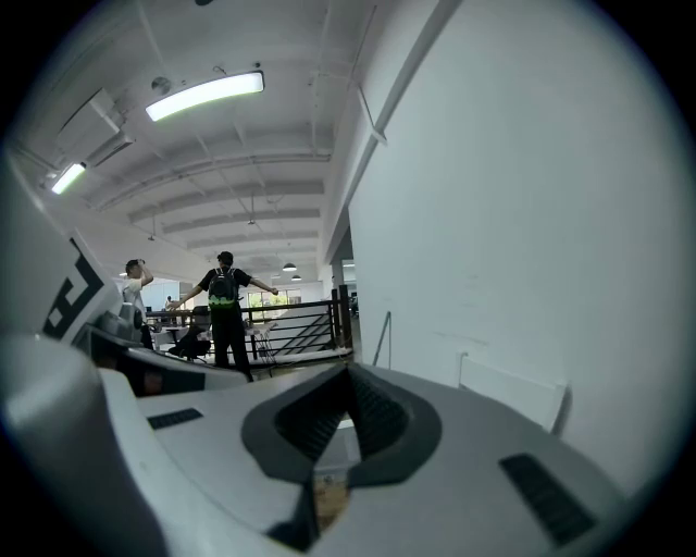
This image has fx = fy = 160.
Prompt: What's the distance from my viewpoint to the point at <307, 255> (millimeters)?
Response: The point at <307, 255> sits about 5289 mm away.

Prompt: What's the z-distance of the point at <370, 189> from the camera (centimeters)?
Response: Somewhere near 114.1 cm.

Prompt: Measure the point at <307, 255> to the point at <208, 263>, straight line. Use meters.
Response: Roughly 3.706 m in a straight line.

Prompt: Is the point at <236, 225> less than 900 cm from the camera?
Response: Yes

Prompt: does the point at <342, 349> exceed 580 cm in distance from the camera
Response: No

